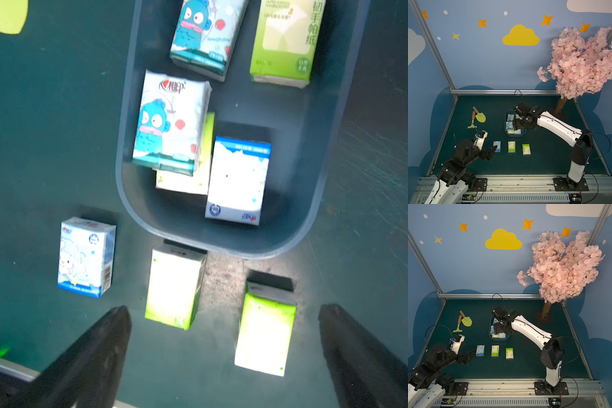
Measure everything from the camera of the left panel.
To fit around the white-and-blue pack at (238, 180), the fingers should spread 5.3 centimeters.
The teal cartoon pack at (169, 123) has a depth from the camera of 19.0 centimeters.
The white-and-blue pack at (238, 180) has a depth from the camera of 21.8 centimeters.
